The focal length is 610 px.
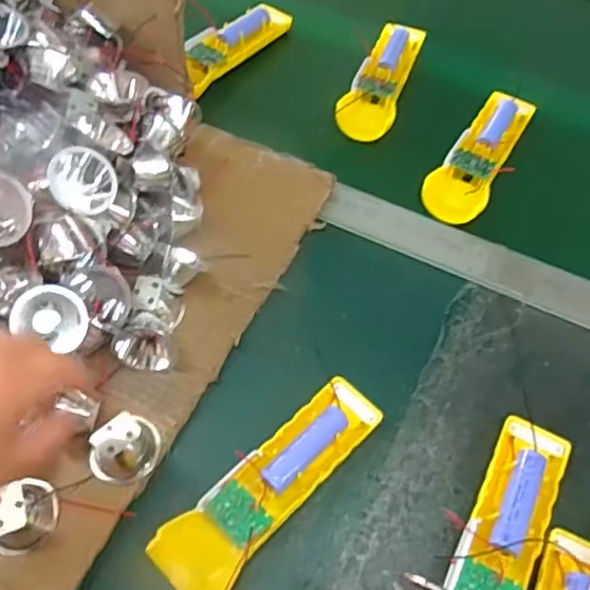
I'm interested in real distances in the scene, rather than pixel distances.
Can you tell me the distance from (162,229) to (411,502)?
26.3 centimetres

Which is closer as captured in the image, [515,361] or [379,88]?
[515,361]

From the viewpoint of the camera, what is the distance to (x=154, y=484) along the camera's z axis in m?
0.393

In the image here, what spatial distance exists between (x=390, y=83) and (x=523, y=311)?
0.249 metres

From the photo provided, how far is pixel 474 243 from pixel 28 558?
38.6 centimetres

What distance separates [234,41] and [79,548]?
46.7cm

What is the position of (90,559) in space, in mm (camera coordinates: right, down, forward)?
(-123, 159, 363)

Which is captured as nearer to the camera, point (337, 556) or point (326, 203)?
point (337, 556)

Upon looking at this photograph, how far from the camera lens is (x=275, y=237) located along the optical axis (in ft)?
1.591

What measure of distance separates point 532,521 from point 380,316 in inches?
6.75

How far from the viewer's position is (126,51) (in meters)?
0.497

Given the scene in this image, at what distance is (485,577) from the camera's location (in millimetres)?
342

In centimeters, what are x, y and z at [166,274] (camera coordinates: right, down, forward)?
(-9.3, -1.5, 43.9)

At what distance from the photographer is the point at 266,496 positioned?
0.363 metres

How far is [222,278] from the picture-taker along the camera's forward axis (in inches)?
18.31

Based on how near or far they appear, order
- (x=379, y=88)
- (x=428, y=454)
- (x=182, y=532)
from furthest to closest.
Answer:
(x=379, y=88) > (x=428, y=454) > (x=182, y=532)

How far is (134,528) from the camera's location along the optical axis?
37.7 centimetres

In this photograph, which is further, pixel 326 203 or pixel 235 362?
pixel 326 203

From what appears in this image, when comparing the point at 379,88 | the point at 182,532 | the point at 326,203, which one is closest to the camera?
the point at 182,532

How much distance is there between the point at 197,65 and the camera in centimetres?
57.7

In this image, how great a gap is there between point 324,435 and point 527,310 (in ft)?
0.634

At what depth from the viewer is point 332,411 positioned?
0.389 metres

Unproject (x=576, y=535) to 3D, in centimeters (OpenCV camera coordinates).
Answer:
(17.3, 14.8, 37.2)
